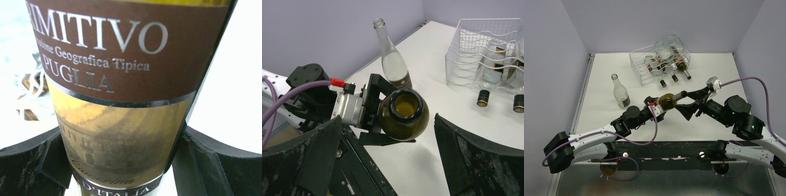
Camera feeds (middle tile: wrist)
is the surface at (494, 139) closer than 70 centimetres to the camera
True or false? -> True
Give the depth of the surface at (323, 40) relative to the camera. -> That's 68.8 centimetres.
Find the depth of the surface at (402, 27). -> 91.0 centimetres from the camera.
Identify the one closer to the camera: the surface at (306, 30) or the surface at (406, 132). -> The closer one is the surface at (406, 132).
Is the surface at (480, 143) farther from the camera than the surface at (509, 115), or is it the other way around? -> The surface at (509, 115) lies farther out.
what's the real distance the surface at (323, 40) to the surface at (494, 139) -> It's about 73.4 centimetres.
